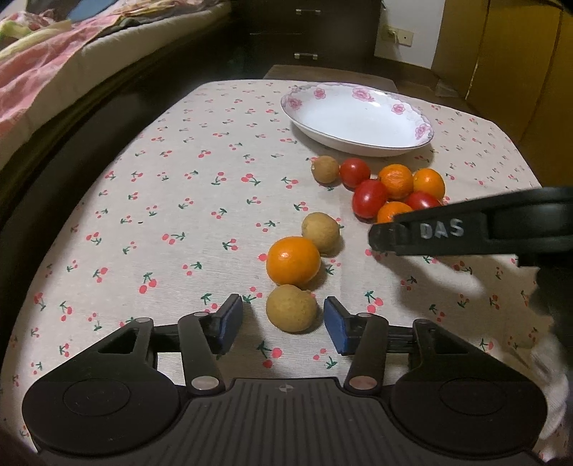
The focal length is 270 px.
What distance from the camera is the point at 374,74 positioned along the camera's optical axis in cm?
124.9

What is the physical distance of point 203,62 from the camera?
0.599m

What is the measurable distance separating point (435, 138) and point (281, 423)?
0.398m

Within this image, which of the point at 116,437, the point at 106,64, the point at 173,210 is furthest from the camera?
the point at 106,64

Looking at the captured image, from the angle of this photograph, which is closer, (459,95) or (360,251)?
(360,251)

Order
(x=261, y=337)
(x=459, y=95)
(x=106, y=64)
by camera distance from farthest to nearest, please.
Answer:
(x=459, y=95) → (x=106, y=64) → (x=261, y=337)

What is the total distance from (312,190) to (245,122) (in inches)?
6.08

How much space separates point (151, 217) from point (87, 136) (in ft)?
0.562

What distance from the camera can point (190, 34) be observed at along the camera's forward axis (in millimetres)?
491

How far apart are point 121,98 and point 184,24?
308mm

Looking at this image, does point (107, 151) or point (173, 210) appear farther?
point (107, 151)

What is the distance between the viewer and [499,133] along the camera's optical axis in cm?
35.5

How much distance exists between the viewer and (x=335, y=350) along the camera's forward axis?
6.16 inches

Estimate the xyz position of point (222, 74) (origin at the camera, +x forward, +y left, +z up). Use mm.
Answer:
(783, 217, 583)

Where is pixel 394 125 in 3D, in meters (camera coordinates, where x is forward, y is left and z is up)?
(0.316, -0.147, 0.157)

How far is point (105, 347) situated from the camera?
7.1 centimetres

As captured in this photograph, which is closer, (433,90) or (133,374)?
(133,374)

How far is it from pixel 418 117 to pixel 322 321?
0.293 m

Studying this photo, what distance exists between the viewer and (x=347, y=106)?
0.343 m

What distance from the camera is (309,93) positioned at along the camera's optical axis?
0.332 meters

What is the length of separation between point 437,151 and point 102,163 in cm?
44.0

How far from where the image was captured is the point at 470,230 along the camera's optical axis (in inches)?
3.08

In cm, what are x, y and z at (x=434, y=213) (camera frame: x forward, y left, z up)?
(9.5, -5.9, 1.1)
